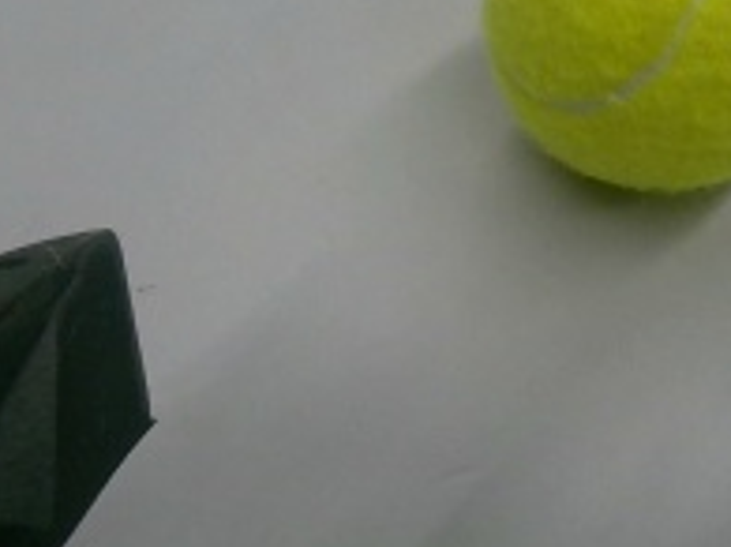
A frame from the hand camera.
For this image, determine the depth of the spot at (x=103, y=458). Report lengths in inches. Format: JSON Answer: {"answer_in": 3.3}
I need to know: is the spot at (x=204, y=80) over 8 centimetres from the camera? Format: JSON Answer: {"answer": true}
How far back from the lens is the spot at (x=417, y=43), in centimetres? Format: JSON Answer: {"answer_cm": 19.3}
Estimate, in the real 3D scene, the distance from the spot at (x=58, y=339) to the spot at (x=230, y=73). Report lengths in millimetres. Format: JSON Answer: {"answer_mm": 128}
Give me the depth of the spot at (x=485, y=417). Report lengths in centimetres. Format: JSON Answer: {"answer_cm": 14.1}
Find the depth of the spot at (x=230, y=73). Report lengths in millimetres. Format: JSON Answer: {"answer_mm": 196}
